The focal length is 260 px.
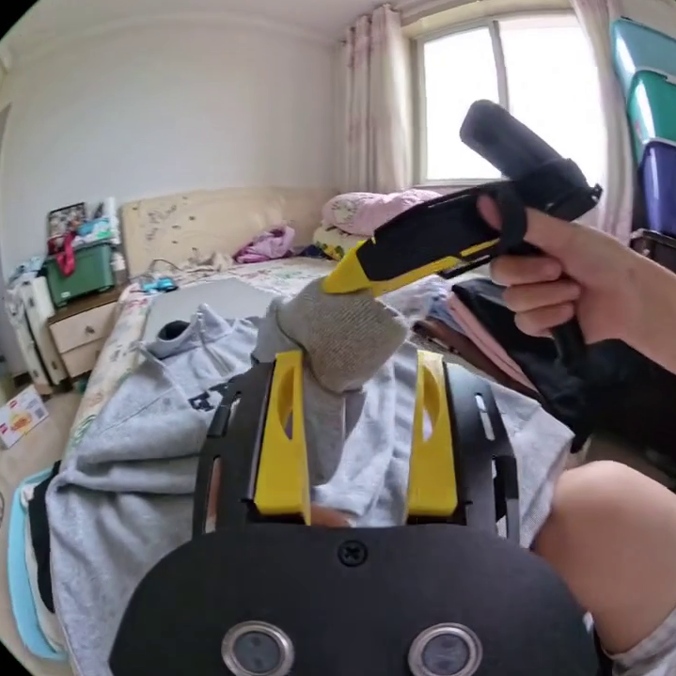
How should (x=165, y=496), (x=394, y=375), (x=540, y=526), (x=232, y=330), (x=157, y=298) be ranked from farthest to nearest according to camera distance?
(x=157, y=298)
(x=232, y=330)
(x=394, y=375)
(x=165, y=496)
(x=540, y=526)

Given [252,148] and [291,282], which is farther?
[252,148]

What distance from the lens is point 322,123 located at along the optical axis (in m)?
2.605

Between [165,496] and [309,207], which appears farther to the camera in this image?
[309,207]

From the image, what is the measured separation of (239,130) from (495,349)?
311.2 cm

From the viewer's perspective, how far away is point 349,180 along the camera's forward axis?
2.721 metres

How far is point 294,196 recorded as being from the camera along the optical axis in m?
2.782

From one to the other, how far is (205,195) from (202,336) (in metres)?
2.304

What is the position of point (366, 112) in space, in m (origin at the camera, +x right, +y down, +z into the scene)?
(0.242, -2.359, 2.176)

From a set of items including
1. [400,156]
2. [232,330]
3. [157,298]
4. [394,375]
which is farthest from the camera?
[400,156]

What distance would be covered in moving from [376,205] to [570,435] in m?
1.854

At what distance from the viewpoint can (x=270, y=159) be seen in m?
2.500

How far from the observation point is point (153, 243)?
6.684ft

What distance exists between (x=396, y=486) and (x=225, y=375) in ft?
1.340

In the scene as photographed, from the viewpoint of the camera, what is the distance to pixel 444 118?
6.406ft

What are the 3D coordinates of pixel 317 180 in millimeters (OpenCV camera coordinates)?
(-275, -1883, 2879)

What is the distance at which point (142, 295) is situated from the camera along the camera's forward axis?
1.509 m

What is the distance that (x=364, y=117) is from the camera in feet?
7.287

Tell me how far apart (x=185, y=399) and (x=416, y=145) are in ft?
9.710

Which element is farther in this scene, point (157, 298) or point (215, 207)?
point (215, 207)

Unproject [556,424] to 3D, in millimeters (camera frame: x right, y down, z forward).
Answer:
(349, 138, 321)

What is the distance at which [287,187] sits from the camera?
271.8 centimetres

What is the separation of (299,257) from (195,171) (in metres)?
1.417
